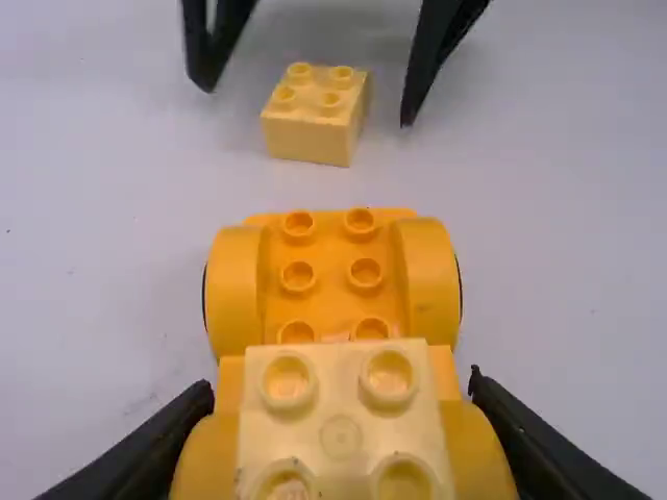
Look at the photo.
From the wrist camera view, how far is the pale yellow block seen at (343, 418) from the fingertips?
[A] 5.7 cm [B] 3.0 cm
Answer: B
